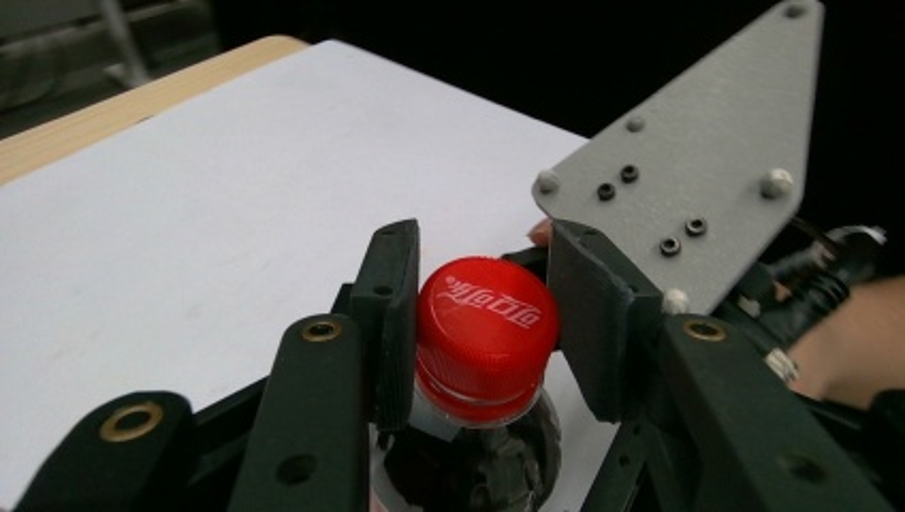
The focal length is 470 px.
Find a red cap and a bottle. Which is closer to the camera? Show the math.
Red cap: pixel (487, 318), depth ≈ 9.2 cm
Bottle: pixel (470, 459), depth ≈ 12.9 cm
Depths: 9.2 < 12.9
Closer to the camera: red cap
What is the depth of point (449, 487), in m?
0.13
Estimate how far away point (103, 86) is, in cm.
158.1
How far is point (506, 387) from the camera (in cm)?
8.9
